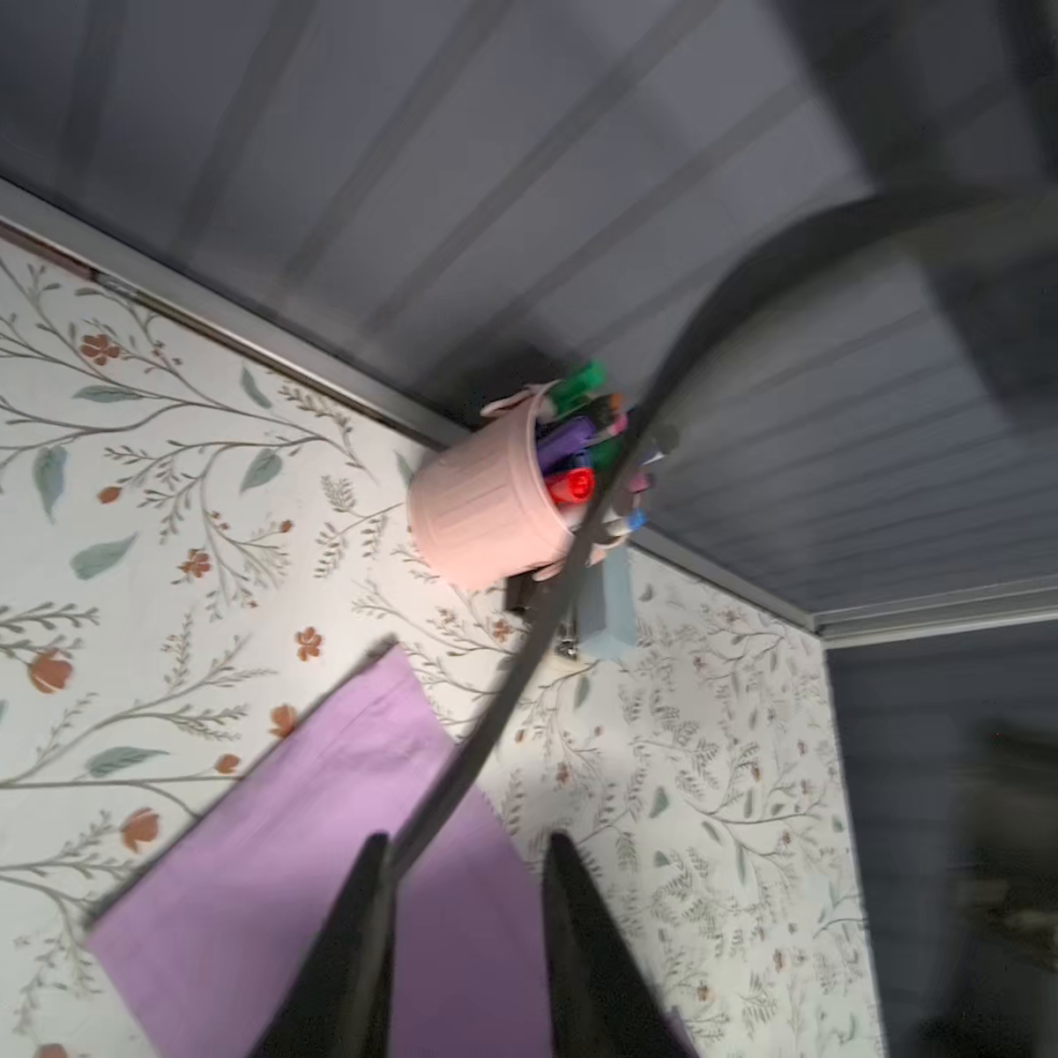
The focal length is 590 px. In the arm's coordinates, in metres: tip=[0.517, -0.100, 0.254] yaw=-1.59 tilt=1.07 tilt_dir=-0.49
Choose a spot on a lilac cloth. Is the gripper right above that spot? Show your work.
Lilac cloth: pixel (199, 945)
Going straight down, the gripper lands at: (132, 838)
Error right in the image ≈ 0.036 m
Error up in the image ≈ -0.040 m
Image right, in the arm's axes = (cos(yaw), sin(yaw)) = (cos(-1.59), sin(-1.59)) = (-0.019, -1.000)
Image up, in the arm's axes = (-sin(yaw), cos(yaw)) = (1.000, -0.019)
Move = error right · image right + error up · image up = 0.036 · (-0.019, -1.000) + (-0.040) · (1.000, -0.019) = (-0.041, -0.035) m
Target = tip + move = (0.517, -0.100) + (-0.041, -0.035) = (0.476, -0.135) m
Distance to move = √((-0.041)² + (-0.035)²) = 0.054 m
Lined up (within 0.02 m)? 0.054 ≥ 0.02, so no
